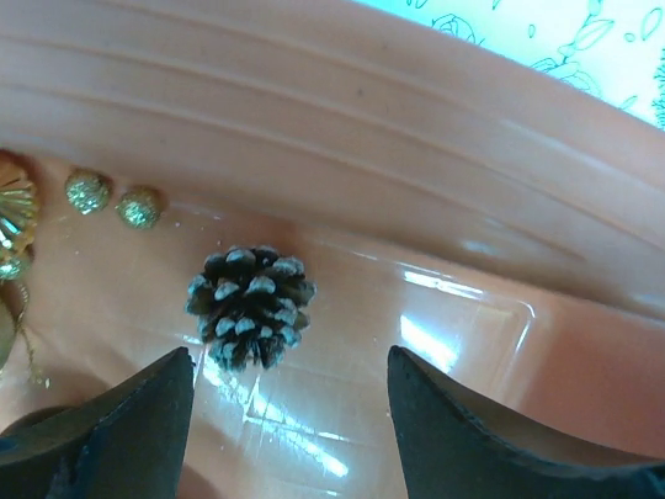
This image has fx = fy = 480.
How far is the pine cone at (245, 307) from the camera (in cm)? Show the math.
Real size ≈ 3.5 cm
Edge pixels: (199, 332), (304, 278)
Size in the image = √((304 − 199)² + (332 − 278)²) = 118 px
Distance from the camera = focal length × real size / size in the image = 480 × 3.5 / 118 = 14.2 cm
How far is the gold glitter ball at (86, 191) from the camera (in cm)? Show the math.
Real size ≈ 1.4 cm
Edge pixels: (65, 191), (110, 191)
Size in the image = 110 − 65 = 45 px
Distance from the camera = focal length × real size / size in the image = 480 × 1.4 / 45 = 14.9 cm
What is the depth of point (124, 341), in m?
0.184
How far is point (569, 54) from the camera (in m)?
0.146
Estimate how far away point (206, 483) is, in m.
0.205
